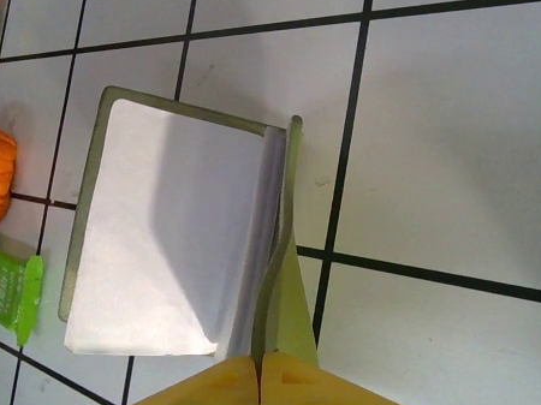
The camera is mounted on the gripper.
Is the card holder at x=170, y=233 or the spot at pixel x=511, y=401 the nearer one?
the spot at pixel x=511, y=401
How far back from the lens is the spot at pixel x=351, y=35? (in cm) Write numbers in words.
twenty centimetres
What distance is the spot at pixel x=516, y=286 from the camera at? (in cm) Write numbers in words.
sixteen centimetres
